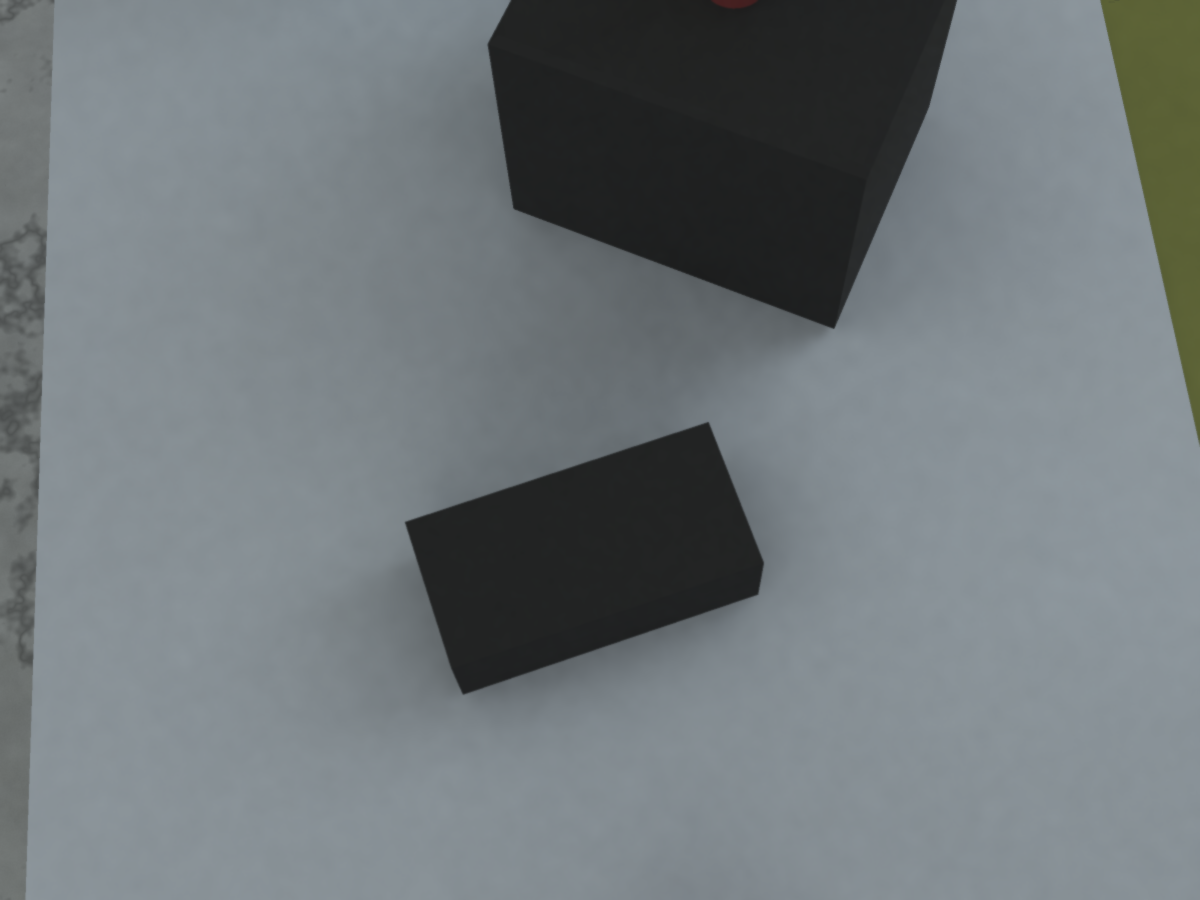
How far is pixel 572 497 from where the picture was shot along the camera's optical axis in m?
0.43

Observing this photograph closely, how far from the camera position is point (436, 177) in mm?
489

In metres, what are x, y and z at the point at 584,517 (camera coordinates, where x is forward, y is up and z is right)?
(0.424, -0.016, -0.004)

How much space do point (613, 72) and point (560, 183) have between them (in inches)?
2.29

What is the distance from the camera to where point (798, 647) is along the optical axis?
0.44m

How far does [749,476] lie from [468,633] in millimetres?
88

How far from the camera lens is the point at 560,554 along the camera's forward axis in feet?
1.38

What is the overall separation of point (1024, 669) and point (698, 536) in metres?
0.09

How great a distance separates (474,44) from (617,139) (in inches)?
3.88

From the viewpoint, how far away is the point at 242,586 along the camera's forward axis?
17.64 inches

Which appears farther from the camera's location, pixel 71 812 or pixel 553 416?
pixel 553 416

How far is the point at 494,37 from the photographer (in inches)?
16.08

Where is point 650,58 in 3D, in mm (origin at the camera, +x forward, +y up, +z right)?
(404, 89, 12)

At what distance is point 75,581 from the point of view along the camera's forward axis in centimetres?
45.0

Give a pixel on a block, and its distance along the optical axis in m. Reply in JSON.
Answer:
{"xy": [586, 557], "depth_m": 0.420}

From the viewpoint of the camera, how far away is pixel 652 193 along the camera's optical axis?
1.447 ft

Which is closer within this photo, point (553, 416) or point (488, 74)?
point (553, 416)
